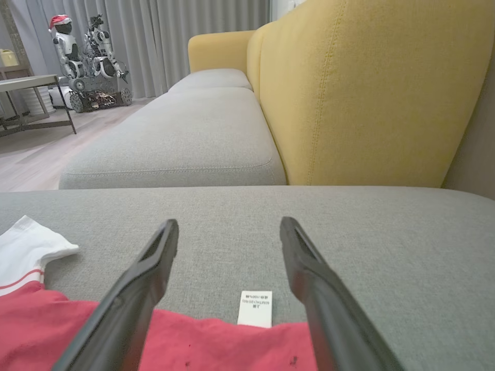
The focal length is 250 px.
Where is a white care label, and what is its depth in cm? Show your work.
Location: (256, 308)
Edges: (238, 308), (272, 309)
Size in pixels = √((272 − 238)² + (309 − 308)²) = 34 px
Actual size ≈ 2.6 cm
Depth = focal length × actual size / size in pixels = 250 × 2.6 / 34 = 19.1 cm
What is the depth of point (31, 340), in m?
0.176
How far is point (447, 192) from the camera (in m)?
0.385
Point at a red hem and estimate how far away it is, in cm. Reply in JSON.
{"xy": [214, 345], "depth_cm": 17.7}
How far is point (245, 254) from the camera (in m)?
0.257
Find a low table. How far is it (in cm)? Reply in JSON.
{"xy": [3, 87], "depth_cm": 167.0}
